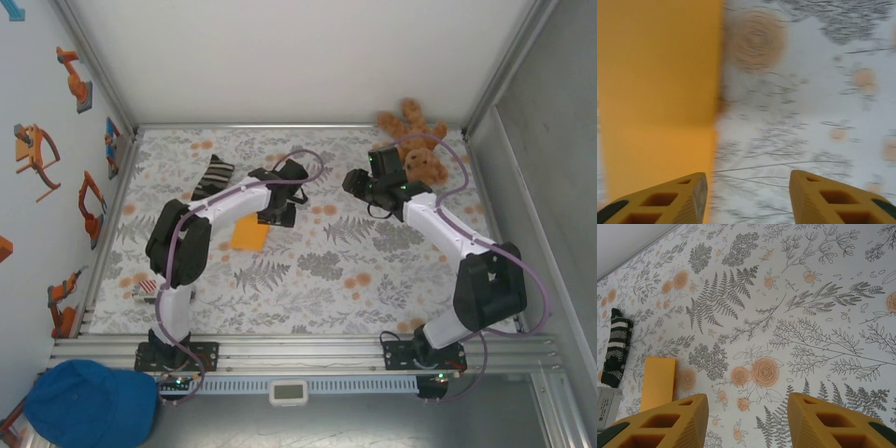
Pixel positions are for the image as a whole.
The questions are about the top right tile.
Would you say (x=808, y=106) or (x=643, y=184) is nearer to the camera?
(x=808, y=106)

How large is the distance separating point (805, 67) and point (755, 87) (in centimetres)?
3.7

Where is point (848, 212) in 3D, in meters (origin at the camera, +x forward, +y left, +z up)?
(0.058, -0.033, -0.032)

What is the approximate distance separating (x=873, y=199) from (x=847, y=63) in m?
0.09

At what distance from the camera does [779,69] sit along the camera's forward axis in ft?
0.42

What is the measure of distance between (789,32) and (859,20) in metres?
0.04

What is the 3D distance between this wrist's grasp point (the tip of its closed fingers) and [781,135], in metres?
0.05

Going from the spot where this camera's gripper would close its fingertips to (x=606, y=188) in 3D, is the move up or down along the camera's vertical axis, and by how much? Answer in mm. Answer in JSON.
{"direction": "down", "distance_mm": 32}

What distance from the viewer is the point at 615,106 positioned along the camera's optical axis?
0.463ft

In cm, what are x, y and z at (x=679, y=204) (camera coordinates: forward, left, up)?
(6.2, 2.2, -3.2)

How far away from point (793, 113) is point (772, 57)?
0.140 ft

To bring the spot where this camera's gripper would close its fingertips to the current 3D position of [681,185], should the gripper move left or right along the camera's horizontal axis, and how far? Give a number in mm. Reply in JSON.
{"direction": "left", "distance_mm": 28}

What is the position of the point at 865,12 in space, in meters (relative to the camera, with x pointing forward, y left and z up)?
(0.117, -0.078, 0.064)

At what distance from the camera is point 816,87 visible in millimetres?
128

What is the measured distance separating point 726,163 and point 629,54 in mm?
108

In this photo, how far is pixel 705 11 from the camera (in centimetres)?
12.3

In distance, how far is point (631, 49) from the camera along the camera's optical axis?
0.13 meters

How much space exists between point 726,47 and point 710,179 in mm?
103

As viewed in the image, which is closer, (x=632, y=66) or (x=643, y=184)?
(x=632, y=66)

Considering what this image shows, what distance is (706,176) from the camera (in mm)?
149

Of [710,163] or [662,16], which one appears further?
[710,163]

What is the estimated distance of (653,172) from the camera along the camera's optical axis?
0.493ft

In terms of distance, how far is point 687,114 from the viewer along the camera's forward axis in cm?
13.7

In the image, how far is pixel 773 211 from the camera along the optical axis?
0.495 ft

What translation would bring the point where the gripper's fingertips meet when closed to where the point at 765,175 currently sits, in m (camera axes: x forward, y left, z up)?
(0.051, -0.015, -0.015)
